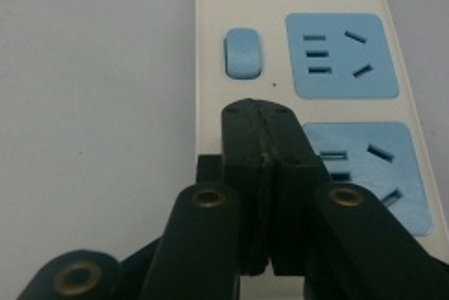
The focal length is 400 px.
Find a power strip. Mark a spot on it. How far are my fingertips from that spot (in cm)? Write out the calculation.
Where the fingertips would meet: at (250, 141), depth ≈ 11.2 cm
Power strip: at (296, 49), depth ≈ 13.5 cm
Ahead = object depth - fingertip depth = 13.5 - 11.2 = 2.3 cm
Right of the fingertips ≈ 1.7 cm
Down from the fingertips ≈ -2.9 cm
Distance = sqrt(ahead^2 + right^2 + down^2) = sqrt(2.3^2 + 1.7^2 + (-2.9)^2) = 4.1 cm
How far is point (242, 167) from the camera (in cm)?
7.7
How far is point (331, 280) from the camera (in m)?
0.069
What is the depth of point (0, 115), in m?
0.152
